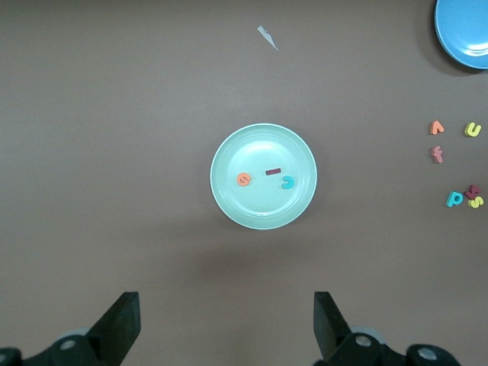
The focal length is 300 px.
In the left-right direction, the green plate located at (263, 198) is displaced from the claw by 4.2 centimeters to the right.
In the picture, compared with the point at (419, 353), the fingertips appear higher.
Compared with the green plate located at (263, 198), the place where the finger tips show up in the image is lower.
